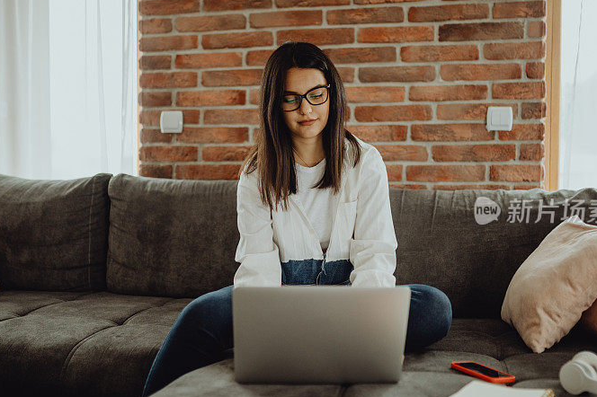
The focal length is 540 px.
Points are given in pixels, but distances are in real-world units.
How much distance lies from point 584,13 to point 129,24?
2005 mm

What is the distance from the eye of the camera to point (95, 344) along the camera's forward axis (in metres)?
1.51

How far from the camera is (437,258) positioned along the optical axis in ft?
5.93

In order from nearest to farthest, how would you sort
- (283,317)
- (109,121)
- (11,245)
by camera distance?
(283,317)
(11,245)
(109,121)

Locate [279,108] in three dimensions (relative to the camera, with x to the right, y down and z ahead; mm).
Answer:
(-57, -266, 1606)

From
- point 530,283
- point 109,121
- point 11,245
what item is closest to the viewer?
point 530,283

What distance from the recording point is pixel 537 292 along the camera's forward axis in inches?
56.3

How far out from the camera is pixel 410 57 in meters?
2.26

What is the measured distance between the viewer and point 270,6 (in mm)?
2397

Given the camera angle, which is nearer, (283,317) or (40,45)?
(283,317)

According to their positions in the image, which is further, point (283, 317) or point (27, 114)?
point (27, 114)

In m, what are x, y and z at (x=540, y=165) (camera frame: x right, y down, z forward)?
(0.98, -0.13, 2.17)

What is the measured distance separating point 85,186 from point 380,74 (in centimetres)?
130

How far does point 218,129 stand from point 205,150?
11cm

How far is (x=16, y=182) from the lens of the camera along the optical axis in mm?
2284

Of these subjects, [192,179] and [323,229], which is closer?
[323,229]

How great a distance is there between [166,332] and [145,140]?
4.06 feet

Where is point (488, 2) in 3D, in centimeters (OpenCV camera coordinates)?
(77, -79, 219)

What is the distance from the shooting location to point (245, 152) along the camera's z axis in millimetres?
2437

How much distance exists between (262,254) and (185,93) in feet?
3.99

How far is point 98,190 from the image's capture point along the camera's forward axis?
221 centimetres

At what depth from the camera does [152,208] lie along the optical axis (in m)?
2.11

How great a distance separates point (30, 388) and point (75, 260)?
71cm
